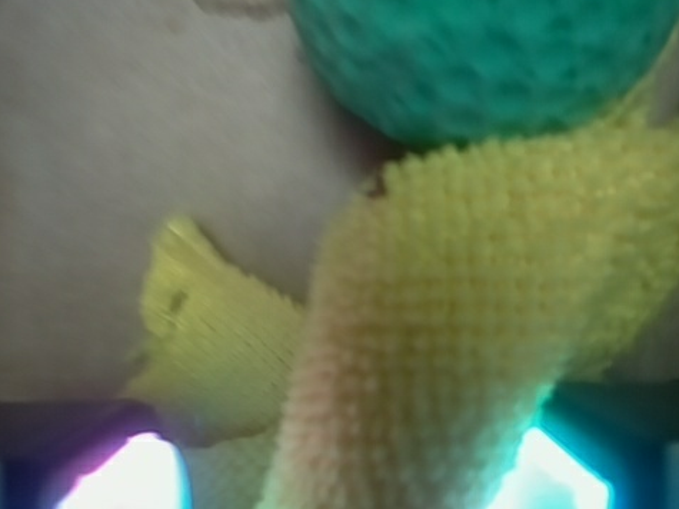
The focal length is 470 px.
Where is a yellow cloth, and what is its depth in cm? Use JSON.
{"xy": [443, 345], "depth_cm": 5.8}
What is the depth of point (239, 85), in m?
0.068
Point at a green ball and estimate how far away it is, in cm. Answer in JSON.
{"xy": [488, 16], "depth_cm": 4.0}
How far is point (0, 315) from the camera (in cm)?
7.3
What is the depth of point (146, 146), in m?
0.069
